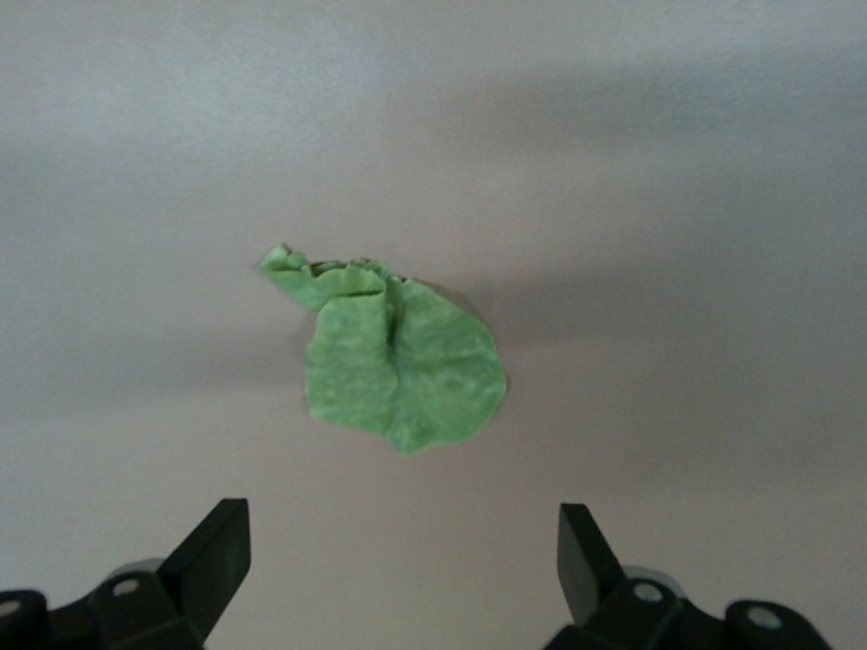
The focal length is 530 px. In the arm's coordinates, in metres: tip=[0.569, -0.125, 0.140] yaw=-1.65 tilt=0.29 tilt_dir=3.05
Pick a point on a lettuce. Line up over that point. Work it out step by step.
Lettuce: pixel (400, 359)
Going straight down, the gripper lands at: (418, 354)
Gap right in the image ≈ -0.010 m
Gap up in the image ≈ -0.004 m
Image right, in the arm's axes = (cos(yaw), sin(yaw)) = (cos(-1.65), sin(-1.65)) = (-0.079, -0.997)
Image up, in the arm's axes = (-sin(yaw), cos(yaw)) = (0.997, -0.079)
Move = gap right * image right + gap up * image up = -0.010 * (-0.079, -0.997) + (-0.004) * (0.997, -0.079) = (-0.003, 0.010) m
Target = tip + move = (0.569, -0.125) + (-0.003, 0.010) = (0.566, -0.115) m
Distance to move = sqrt((-0.003)^2 + 0.010^2) = 0.010 m
Lined up before the move (within 0.02 m)? 0.010 < 0.02, so yes
